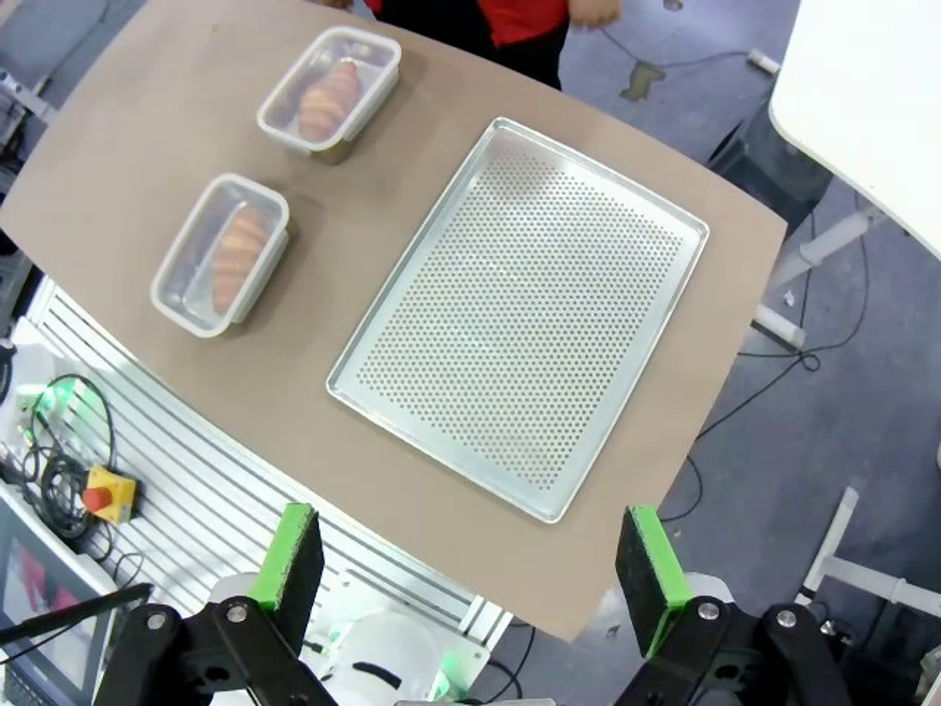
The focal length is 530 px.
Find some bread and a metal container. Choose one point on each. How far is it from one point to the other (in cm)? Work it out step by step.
Bread: pixel (243, 241), depth ≈ 59.8 cm
Metal container: pixel (497, 353), depth ≈ 60.4 cm
Gap across the image ≈ 33.6 cm
Depth gap = 60.4 − 59.8 = 0.6 cm
Distance = √(gap across the image² + depth gap²) = √(33.6² + 0.6²) = 33.6 cm
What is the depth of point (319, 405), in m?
0.607
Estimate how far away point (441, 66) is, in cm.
66.5
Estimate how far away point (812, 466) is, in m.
1.423
